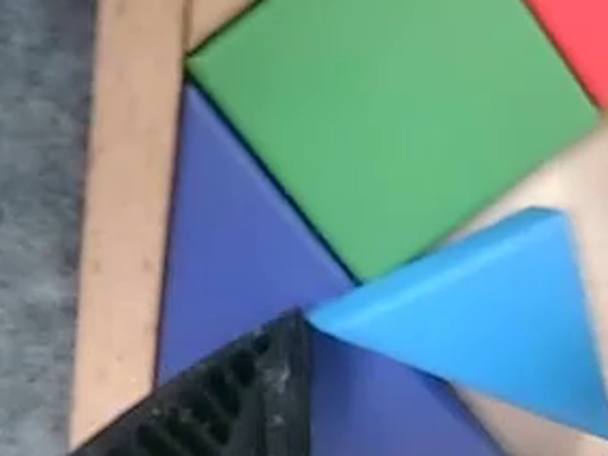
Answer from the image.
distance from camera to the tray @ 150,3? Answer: Estimated at 10.9 cm.
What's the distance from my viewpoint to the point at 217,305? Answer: Depth: 12.1 cm.
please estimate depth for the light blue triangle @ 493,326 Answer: It's 12.0 cm away.
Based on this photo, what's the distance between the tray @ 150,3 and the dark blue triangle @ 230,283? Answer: About 3.5 cm.
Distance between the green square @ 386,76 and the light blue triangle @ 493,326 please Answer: approx 3.4 cm
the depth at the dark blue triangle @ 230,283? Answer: I'd estimate 12.0 cm.
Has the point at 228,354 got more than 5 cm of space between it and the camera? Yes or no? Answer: Yes.
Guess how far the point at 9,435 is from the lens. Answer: About 13.3 cm.
